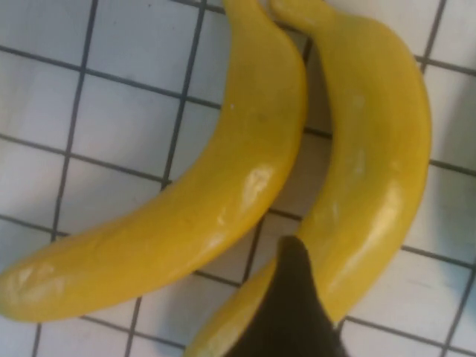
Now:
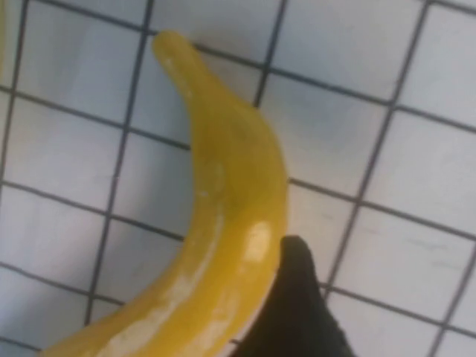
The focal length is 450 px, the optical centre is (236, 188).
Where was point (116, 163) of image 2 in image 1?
[57, 189]
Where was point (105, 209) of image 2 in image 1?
[50, 229]
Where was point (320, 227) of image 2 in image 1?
hidden
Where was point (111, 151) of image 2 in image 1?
[52, 178]
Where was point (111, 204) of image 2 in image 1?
[55, 225]
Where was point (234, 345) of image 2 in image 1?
on the gripper
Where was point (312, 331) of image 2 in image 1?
on the gripper
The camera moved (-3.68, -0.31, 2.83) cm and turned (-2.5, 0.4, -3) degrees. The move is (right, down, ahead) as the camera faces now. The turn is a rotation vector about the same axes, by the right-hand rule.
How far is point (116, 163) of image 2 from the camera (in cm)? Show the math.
Same point in image 1: (57, 189)
Lens distortion: small
With the camera's turn undone = (57, 189) rotated by (2.5, -0.4, 3) degrees = (54, 160)
Disparity in x = 54 − 116 = -62 px
Pixels from centre = 54 − 236 = -182 px
Depth = (focal length × move right − pixels from centre × move ahead) / disparity = (450 × (-3.68) − (-182) × 2.83) / (-62) = (-1656 − (-515.06)) / (-62) = -1140.94 / (-62) = 18.4 cm
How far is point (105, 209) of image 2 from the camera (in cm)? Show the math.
Same point in image 1: (50, 229)
Lens distortion: small
With the camera's turn undone = (50, 229) rotated by (2.5, -0.4, 3) degrees = (45, 200)
Disparity in x = 45 − 105 = -60 px
Pixels from centre = 45 − 236 = -191 px
Depth = (focal length × move right − pixels from centre × move ahead) / disparity = (450 × (-3.68) − (-191) × 2.83) / (-60) = (-1656 − (-540.53)) / (-60) = -1115.47 / (-60) = 18.6 cm
